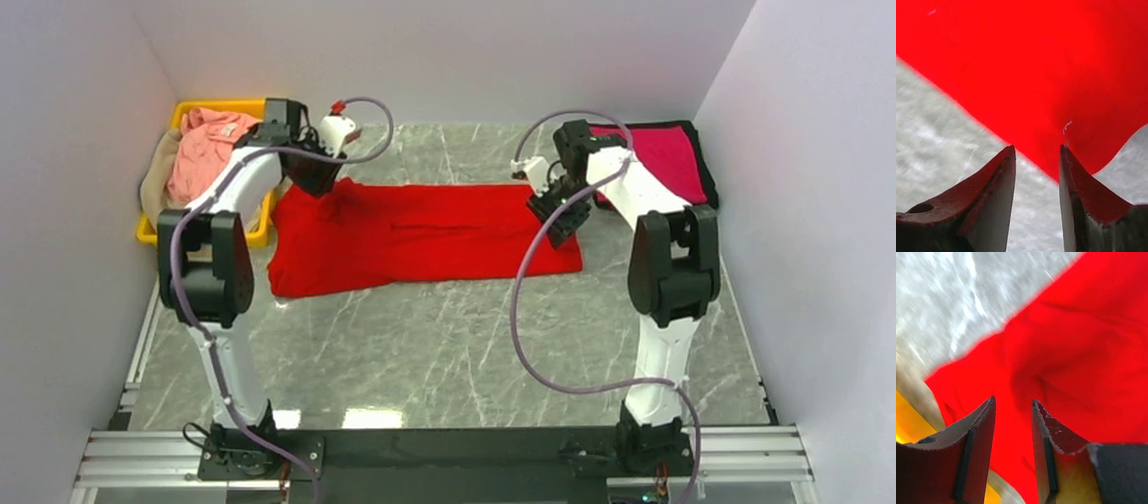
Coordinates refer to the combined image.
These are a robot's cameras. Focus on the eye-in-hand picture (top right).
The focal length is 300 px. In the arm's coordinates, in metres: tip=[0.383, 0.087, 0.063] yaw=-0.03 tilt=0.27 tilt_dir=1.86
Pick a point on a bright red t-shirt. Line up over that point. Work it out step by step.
Bright red t-shirt: pixel (1026, 27)
Spot straight below the gripper: (1045, 102)
Offset right in the image ≈ -0.009 m
Offset up in the image ≈ 0.047 m
Image right, in the arm's axes = (cos(yaw), sin(yaw)) = (cos(-0.03), sin(-0.03)) = (1.000, -0.030)
Image up, in the arm's axes = (-sin(yaw), cos(yaw)) = (0.030, 1.000)
Move = offset right * image right + offset up * image up = -0.009 * (1.000, -0.030) + 0.047 * (0.030, 1.000) = (-0.008, 0.047) m
Goal = tip + move = (0.383, 0.087) + (-0.008, 0.047) = (0.375, 0.134) m
Distance to move = sqrt((-0.008)^2 + 0.047^2) = 0.048 m
Lined up to begin with (within 0.02 m)? 0.048 >= 0.02, so no
